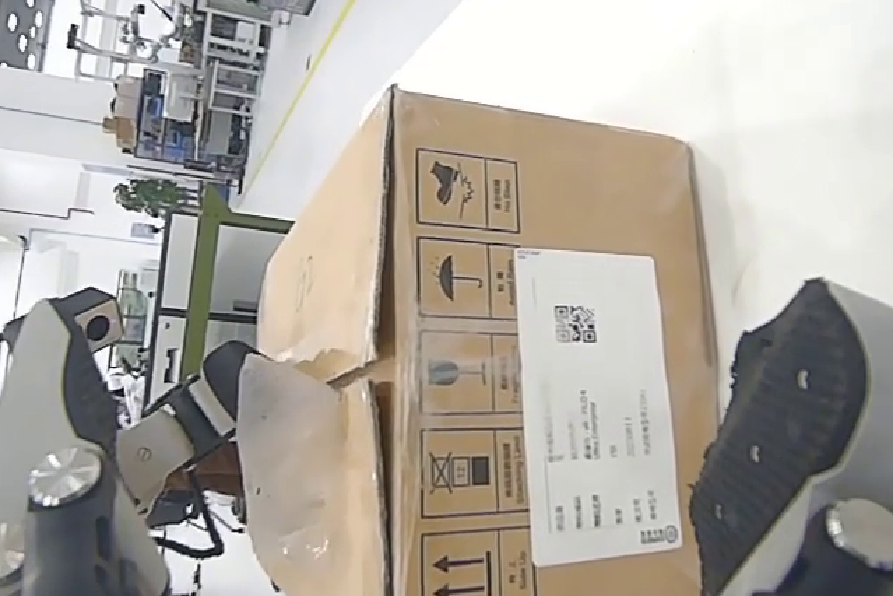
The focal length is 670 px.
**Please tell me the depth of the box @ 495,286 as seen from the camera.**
27.7 centimeters, roughly.

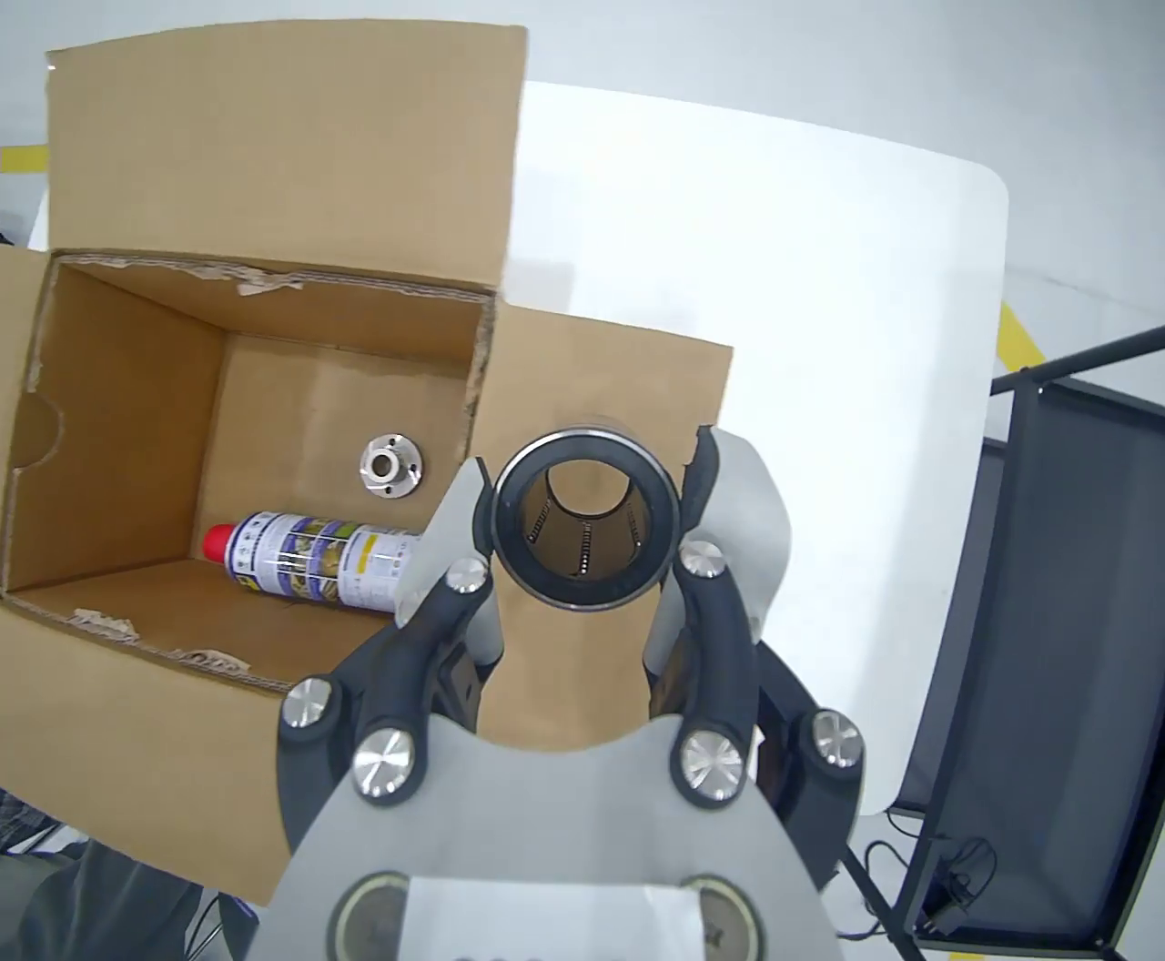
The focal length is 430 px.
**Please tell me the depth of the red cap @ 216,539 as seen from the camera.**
33.8 centimeters, roughly.

